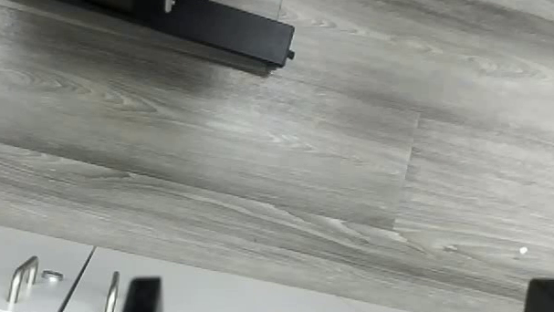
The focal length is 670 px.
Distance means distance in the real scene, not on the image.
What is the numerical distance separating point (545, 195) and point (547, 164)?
6.4cm

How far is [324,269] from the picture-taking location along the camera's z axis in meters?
1.336

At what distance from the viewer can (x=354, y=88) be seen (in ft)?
4.457

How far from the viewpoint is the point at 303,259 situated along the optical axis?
1.328m

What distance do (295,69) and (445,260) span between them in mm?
494

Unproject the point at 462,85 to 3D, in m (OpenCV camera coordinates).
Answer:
(0.368, -0.138, 1.407)

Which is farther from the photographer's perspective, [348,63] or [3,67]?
[348,63]

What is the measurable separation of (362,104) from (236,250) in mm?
381

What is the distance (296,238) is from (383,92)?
0.337m

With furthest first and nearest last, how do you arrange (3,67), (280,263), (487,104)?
(487,104) > (280,263) > (3,67)

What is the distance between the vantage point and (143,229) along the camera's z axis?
4.141 ft

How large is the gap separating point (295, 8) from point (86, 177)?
517 millimetres

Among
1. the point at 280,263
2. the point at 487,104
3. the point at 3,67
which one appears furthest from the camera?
the point at 487,104

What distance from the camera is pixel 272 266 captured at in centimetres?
131.4

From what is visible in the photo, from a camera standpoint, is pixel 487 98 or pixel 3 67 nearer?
pixel 3 67

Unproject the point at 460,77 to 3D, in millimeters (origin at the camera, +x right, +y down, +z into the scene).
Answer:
(363, -154, 1406)

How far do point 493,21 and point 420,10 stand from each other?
0.506ft

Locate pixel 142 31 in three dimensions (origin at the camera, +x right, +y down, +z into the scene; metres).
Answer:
(-0.240, -0.220, 1.203)

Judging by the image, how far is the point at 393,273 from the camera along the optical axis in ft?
4.485

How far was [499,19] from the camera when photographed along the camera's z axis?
142.6cm

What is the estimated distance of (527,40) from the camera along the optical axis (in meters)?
1.438

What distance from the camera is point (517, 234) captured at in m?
1.427

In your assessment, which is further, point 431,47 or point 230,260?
point 431,47
